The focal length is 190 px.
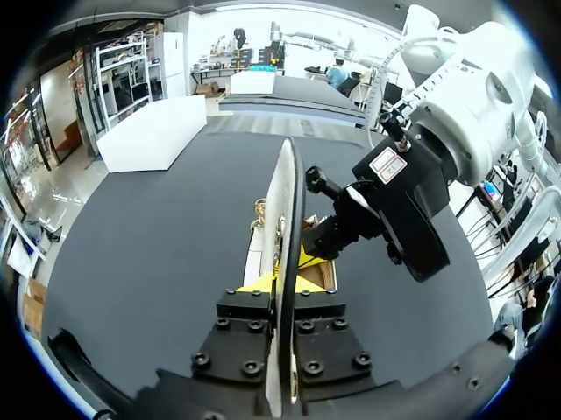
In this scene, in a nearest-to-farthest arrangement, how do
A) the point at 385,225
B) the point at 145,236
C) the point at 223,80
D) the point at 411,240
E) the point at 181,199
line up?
the point at 411,240
the point at 385,225
the point at 145,236
the point at 181,199
the point at 223,80

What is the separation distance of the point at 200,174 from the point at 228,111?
0.882 metres

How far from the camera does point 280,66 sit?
380.3cm

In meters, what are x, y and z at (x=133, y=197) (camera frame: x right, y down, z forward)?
(-0.420, -0.033, 0.410)

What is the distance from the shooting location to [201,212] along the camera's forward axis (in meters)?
0.400

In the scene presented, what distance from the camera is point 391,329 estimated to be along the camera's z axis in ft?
0.793

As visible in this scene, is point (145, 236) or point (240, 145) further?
point (240, 145)

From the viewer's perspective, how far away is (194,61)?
3.582 m

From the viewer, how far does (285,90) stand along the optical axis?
140.6cm

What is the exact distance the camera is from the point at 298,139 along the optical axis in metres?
0.685

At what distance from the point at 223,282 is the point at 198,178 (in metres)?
0.312

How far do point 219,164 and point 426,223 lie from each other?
1.773 ft

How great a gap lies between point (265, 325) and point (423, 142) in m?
0.161

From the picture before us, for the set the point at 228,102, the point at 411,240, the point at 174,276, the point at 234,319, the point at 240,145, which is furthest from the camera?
the point at 228,102

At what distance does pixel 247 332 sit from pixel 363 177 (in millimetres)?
140

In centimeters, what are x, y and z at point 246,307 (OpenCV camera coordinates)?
(-1.5, 4.5, 7.5)

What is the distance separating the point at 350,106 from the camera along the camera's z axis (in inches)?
48.75

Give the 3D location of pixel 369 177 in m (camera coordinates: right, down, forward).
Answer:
(0.074, -0.026, 0.139)

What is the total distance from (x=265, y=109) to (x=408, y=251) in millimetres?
1178

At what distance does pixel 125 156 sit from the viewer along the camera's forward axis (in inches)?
17.17

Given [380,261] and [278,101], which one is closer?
[380,261]

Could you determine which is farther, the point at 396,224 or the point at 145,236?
the point at 145,236

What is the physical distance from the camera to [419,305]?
0.268 metres
